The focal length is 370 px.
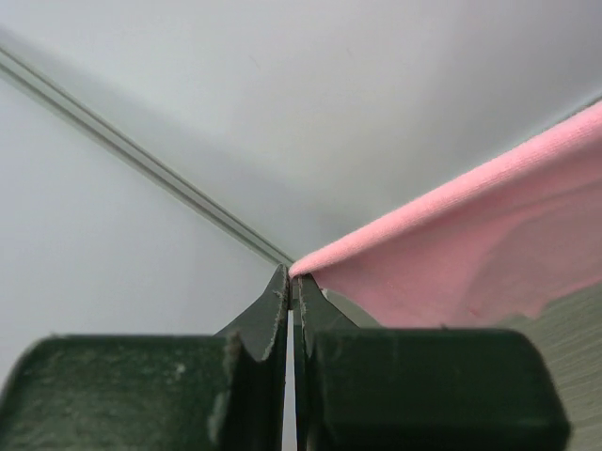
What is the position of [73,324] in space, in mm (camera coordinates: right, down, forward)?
(-260, 111, 417)

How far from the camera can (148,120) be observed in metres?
0.614

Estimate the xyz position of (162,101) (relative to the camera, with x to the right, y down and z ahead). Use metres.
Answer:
(-0.227, -0.206, 0.596)

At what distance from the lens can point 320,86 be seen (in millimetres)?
625

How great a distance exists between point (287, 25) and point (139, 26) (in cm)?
21.2

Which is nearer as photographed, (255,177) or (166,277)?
(166,277)

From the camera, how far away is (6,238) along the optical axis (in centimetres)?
41.0

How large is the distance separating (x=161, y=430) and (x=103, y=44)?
632mm

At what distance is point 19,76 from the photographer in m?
0.517

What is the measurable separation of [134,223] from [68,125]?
18.1cm

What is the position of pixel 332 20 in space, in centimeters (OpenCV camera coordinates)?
(4.6, -31.6, 55.8)

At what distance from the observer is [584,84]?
69.6cm

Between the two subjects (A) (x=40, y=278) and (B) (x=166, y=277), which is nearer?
(A) (x=40, y=278)

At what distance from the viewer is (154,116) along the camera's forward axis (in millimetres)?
612

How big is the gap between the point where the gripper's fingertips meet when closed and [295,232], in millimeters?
699

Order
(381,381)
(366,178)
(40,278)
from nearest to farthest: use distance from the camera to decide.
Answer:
(381,381) → (40,278) → (366,178)

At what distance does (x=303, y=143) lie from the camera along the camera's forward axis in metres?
0.693

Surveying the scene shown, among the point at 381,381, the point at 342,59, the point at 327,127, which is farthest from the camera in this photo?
the point at 327,127

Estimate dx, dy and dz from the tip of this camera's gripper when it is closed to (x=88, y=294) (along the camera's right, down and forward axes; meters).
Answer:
(-0.257, 0.064, 0.298)

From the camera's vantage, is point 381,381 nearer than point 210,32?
Yes

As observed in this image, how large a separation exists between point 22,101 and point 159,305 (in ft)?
1.149

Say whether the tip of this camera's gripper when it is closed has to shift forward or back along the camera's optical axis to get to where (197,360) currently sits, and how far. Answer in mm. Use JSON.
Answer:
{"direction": "back", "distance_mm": 116}

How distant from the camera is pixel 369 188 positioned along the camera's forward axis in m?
0.793

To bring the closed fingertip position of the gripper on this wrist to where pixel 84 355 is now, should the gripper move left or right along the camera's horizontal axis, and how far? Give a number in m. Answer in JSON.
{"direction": "left", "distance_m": 0.016}

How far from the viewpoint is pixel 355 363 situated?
0.108 feet

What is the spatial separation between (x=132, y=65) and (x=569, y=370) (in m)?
0.770

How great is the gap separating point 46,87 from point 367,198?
23.76 inches
